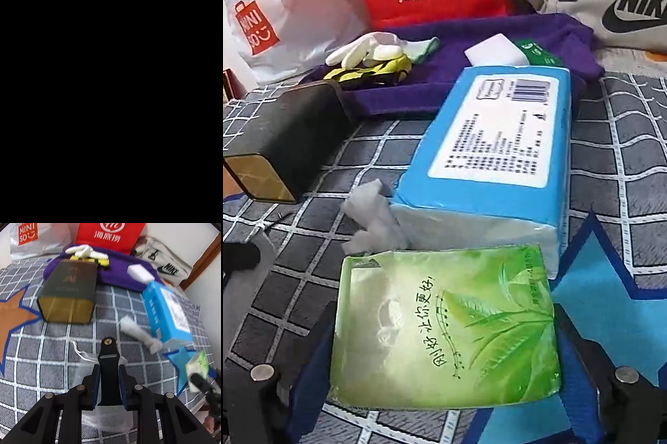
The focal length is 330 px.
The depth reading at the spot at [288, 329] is 20 cm.
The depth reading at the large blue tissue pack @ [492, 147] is 18 cm.
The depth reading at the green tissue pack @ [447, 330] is 10 cm.
